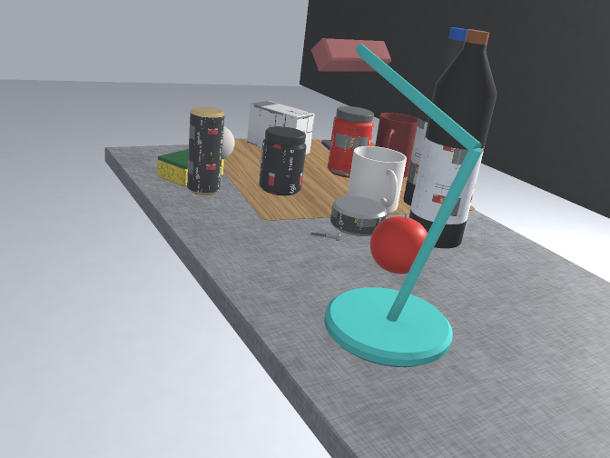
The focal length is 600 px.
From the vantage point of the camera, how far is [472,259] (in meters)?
0.879

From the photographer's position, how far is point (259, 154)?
1.229 meters

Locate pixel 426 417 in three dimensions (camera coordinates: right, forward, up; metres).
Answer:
(0.111, 0.548, -0.172)

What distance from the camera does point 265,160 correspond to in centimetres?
100.9

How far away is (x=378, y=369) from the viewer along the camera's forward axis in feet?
1.993

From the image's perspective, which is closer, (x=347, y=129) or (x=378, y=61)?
(x=378, y=61)

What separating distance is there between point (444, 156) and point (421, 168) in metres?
0.047

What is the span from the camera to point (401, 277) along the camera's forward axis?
2.622 ft

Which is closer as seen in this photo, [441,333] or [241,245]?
[441,333]

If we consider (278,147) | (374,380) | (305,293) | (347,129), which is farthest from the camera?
(347,129)

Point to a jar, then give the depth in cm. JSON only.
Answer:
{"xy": [282, 161], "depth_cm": 99.5}

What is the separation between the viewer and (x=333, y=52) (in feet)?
2.000

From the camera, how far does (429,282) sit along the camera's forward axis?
2.613 ft

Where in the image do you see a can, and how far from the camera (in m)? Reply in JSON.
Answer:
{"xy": [357, 215], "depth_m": 0.893}

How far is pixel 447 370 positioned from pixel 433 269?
0.770 feet

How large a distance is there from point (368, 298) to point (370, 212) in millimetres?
233

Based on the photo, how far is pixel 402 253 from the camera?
2.513ft

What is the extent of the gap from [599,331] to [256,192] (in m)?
0.569

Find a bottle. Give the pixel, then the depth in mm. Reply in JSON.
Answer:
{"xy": [441, 151], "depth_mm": 850}

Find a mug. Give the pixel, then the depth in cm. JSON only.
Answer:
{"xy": [377, 175], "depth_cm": 97.9}

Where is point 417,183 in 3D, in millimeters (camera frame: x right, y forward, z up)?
(169, 903, 69)
